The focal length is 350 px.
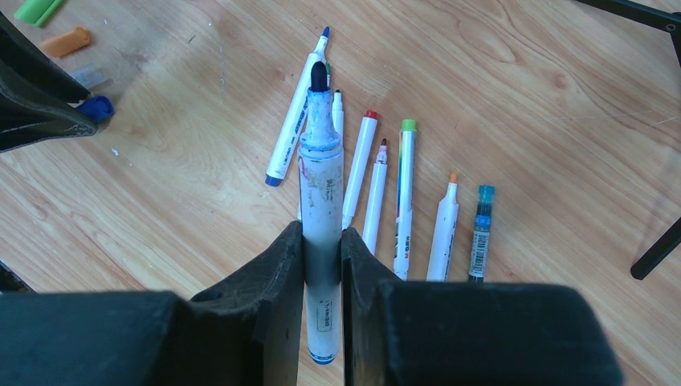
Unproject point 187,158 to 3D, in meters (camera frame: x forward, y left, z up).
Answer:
(0.254, 0.110, 0.024)

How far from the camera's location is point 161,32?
249mm

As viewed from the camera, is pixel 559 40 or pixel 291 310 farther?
pixel 559 40

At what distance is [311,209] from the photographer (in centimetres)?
11.3

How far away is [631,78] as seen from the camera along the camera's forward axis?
0.21 metres

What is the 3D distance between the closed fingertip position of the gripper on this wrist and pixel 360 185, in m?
0.09

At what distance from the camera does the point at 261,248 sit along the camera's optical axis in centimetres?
25.1

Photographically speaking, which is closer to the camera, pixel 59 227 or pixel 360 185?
pixel 360 185

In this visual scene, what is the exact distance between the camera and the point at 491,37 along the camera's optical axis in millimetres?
221

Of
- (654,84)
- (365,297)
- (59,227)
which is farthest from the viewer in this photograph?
(59,227)

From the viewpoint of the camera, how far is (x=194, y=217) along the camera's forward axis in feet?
0.84

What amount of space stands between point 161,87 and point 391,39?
16.9cm

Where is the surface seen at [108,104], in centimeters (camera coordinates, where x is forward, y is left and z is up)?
(25.6, 17.1, 6.5)

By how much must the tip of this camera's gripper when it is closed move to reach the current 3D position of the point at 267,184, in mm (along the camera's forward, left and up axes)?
(89, 42, 22)

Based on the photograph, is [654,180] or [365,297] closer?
[365,297]

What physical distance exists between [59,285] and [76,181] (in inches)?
3.41

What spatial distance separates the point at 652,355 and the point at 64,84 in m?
0.43

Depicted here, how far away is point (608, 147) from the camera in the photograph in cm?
21.6

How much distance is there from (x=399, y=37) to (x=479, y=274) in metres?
0.16

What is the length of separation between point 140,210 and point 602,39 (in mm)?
337

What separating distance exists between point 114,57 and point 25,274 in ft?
0.63

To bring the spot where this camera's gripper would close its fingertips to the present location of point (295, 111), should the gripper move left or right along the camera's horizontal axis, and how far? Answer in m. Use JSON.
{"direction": "left", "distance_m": 0.022}

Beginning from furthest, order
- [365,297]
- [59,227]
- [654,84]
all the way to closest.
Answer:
[59,227] > [654,84] > [365,297]

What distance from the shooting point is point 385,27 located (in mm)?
229

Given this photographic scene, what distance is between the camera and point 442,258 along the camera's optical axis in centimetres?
22.6

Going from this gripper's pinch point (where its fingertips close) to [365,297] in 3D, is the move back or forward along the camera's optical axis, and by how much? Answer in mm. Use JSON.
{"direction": "back", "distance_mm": 77}

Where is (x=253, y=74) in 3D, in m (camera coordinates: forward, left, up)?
(0.243, 0.059, 0.082)
